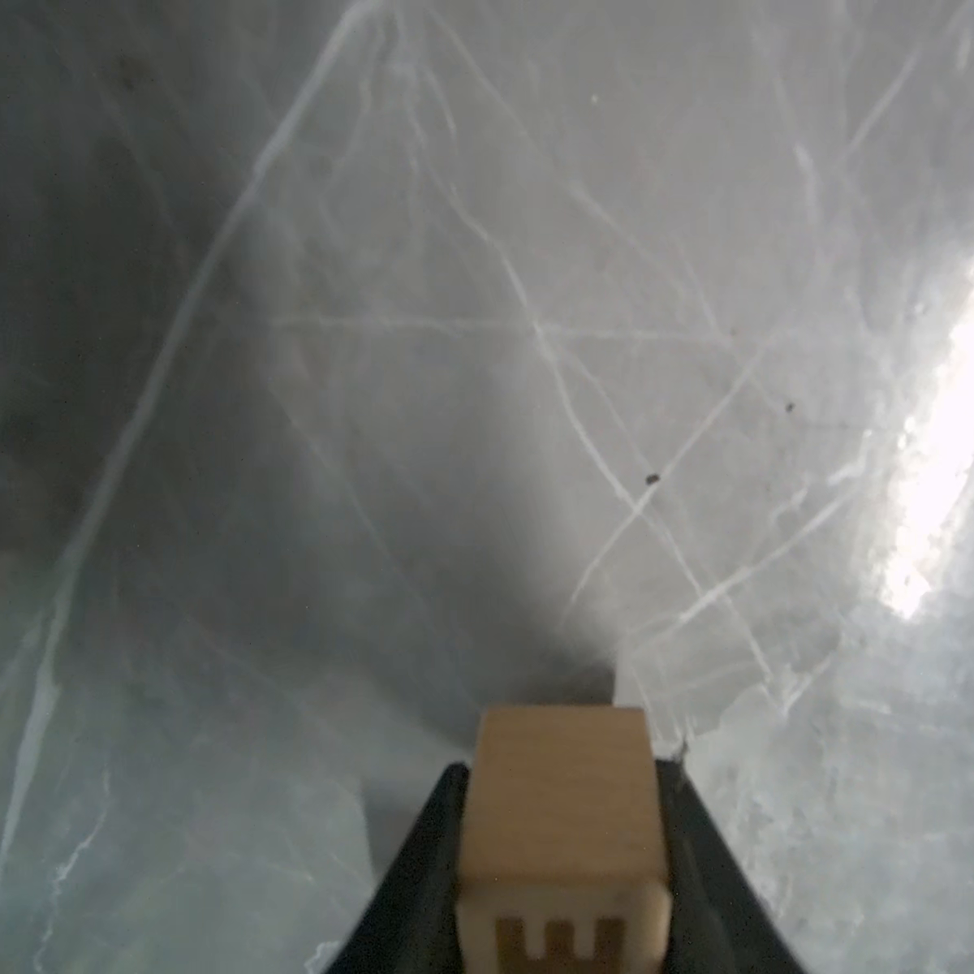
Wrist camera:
### For alignment with the bright glare near (941, 444), how should the TCP move sideways and vertically in the tool frame? (in centimetres) A rough figure will do. Use signs: + is right and down.
6, -5

